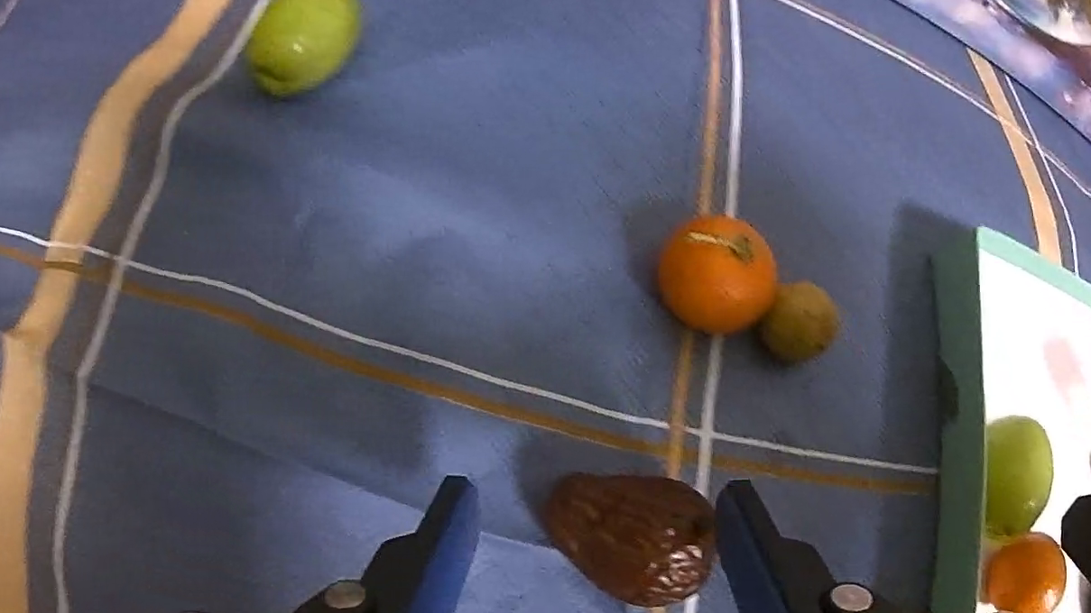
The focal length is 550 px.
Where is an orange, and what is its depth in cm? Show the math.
Location: (716, 267)
Edges: (658, 274), (776, 274)
Apparent size = 776 - 658 = 118 px
Physical size: about 3.5 cm
Depth = focal length * physical size / apparent size = 550 * 3.5 / 118 = 16.3 cm
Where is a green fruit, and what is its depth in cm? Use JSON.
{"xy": [309, 27], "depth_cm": 14.4}
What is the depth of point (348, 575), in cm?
12.8
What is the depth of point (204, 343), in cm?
13.4
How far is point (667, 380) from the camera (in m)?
0.164
